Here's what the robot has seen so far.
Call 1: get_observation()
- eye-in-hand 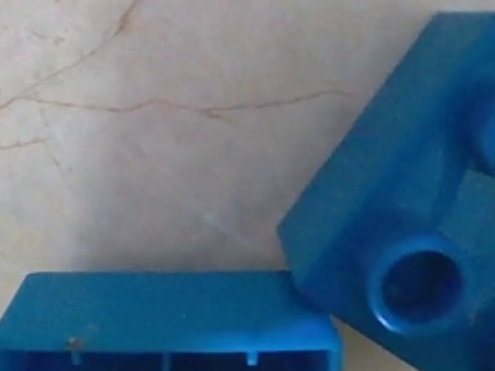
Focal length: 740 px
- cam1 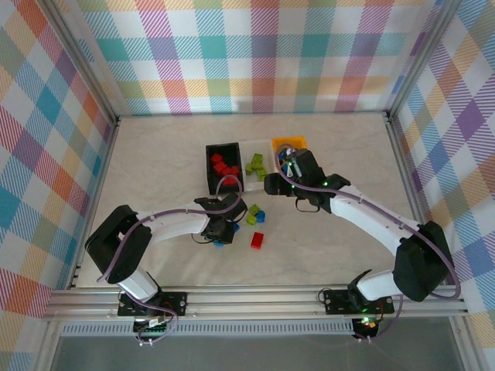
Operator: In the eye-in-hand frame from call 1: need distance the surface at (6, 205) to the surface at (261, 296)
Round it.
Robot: around 3 centimetres
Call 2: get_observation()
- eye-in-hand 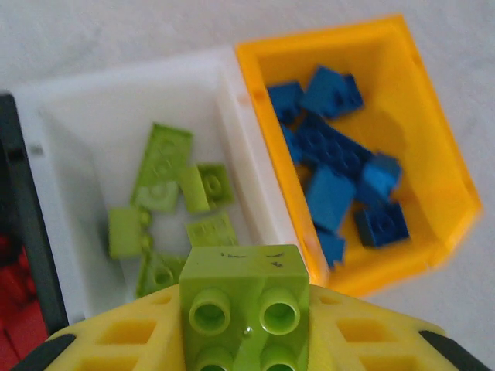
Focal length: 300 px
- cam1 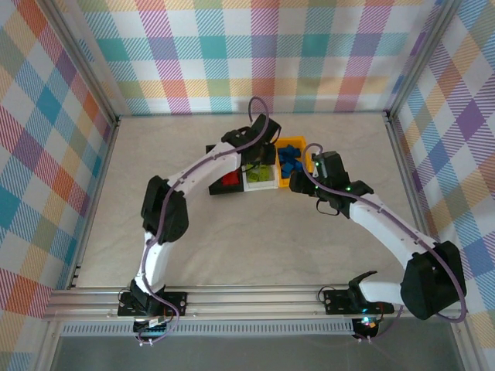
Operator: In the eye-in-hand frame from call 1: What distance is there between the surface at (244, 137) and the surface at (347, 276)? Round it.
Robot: around 2 centimetres
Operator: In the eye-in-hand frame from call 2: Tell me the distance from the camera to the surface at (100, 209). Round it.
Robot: around 21 centimetres
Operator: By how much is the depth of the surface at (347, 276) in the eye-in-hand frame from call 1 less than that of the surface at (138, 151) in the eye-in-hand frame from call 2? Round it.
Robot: 16 centimetres
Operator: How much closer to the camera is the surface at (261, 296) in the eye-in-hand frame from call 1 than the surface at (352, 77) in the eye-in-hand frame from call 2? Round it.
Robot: 16 centimetres
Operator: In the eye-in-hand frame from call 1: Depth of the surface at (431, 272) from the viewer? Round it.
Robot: around 7 centimetres
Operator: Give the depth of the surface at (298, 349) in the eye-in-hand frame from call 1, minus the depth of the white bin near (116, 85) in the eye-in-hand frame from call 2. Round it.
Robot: -10 centimetres
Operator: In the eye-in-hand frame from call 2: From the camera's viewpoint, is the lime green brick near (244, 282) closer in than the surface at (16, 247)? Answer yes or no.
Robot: yes
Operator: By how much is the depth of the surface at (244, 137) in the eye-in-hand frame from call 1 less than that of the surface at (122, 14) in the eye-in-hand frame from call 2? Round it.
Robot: 17 centimetres
